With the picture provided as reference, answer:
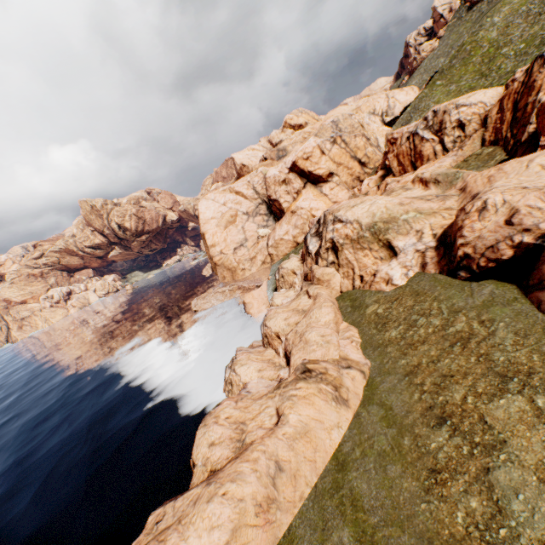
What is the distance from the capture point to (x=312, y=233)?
31.3 metres

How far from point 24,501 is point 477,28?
108 meters

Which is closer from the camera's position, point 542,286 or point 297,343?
point 542,286

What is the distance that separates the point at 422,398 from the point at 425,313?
19.3ft

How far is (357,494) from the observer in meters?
10.8

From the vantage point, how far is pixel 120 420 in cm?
2555

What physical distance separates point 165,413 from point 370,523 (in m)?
19.2

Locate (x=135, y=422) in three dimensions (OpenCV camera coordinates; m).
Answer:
(-12.10, 13.31, 24.12)

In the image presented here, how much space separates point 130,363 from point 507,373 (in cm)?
4090

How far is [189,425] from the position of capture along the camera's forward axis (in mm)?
20891

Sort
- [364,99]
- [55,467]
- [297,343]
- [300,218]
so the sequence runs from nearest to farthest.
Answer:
[297,343], [55,467], [300,218], [364,99]

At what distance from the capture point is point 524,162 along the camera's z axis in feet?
62.5

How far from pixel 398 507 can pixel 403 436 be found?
8.56 feet

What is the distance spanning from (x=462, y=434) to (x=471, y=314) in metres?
6.69

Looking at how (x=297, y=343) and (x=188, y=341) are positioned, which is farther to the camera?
(x=188, y=341)

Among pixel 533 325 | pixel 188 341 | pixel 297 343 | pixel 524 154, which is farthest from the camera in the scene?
pixel 188 341

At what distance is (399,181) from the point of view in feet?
117

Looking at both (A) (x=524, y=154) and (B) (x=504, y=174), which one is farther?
(A) (x=524, y=154)

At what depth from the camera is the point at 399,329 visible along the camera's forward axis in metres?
17.0

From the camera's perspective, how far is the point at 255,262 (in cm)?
5981

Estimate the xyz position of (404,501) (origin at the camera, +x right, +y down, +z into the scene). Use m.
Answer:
(4.65, 8.11, 9.62)

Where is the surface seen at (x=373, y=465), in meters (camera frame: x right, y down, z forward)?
(4.20, 8.02, 11.34)

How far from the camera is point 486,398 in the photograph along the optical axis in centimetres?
1078
